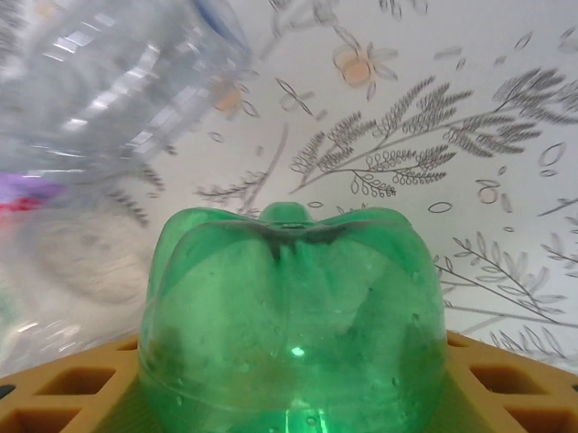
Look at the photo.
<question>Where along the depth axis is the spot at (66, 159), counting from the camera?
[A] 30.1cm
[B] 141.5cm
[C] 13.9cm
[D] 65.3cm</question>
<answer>[C]</answer>
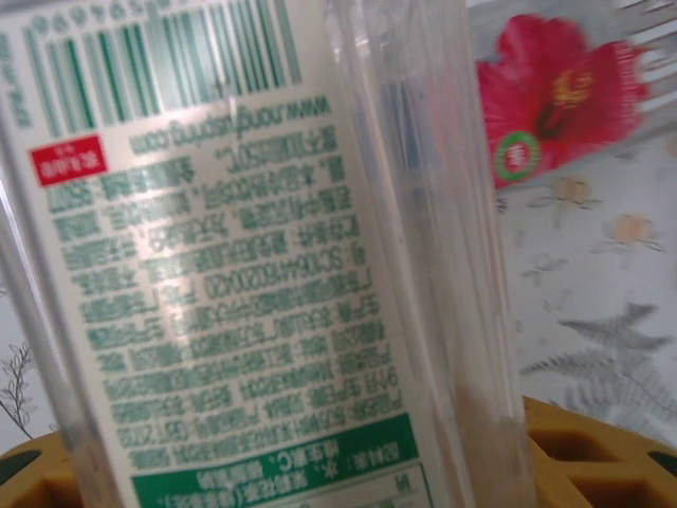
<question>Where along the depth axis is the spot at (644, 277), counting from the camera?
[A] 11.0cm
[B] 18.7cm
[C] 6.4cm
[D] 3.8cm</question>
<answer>[B]</answer>
